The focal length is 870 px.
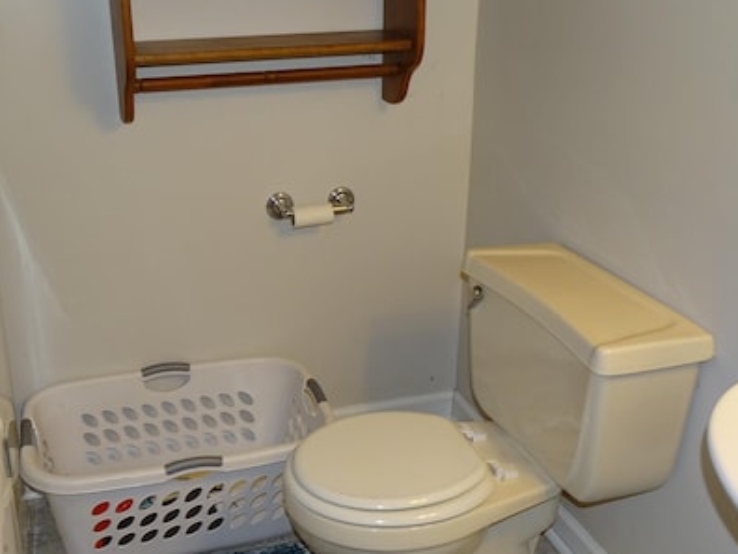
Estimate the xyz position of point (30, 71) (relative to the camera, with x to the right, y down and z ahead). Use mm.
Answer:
(-743, -450, 1868)

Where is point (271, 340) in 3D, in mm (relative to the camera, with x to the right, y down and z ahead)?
(-263, 169, 2320)

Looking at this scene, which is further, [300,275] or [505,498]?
[300,275]

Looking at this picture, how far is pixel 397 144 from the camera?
2.24 meters

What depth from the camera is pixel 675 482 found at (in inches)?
67.9

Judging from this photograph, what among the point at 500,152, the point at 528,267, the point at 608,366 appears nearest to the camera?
the point at 608,366

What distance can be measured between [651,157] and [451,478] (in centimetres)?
71

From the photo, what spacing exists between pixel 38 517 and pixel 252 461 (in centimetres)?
67

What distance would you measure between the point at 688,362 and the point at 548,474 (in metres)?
0.39

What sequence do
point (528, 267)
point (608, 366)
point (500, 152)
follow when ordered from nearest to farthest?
point (608, 366), point (528, 267), point (500, 152)

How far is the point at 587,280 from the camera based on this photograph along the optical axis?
1758 mm

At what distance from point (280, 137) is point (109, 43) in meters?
0.46

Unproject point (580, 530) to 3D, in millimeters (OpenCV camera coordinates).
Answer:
(497, 596, 2076)

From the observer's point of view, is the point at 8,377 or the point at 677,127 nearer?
the point at 677,127

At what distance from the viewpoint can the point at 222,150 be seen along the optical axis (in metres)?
2.08

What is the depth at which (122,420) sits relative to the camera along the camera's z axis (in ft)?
7.18

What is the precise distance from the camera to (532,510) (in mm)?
1857

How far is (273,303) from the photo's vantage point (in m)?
2.28

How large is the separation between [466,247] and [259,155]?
0.65m

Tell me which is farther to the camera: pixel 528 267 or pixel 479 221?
pixel 479 221

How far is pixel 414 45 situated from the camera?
2.00m

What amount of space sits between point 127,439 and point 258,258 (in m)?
0.57

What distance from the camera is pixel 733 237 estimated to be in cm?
148
